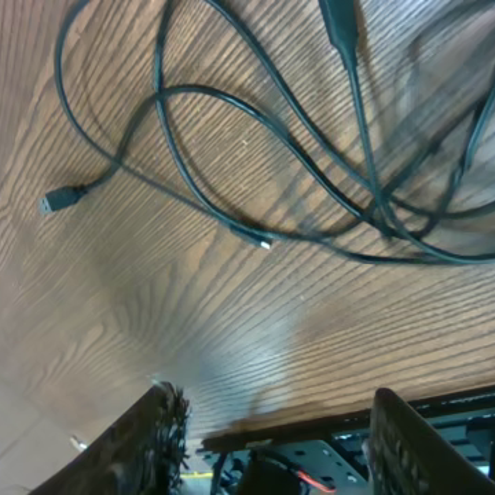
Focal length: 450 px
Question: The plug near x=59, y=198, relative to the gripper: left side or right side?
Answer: left

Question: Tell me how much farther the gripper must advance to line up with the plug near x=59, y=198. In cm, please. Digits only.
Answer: 28.5

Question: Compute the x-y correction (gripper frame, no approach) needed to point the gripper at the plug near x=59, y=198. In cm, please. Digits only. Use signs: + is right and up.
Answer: -19.1, -4.9

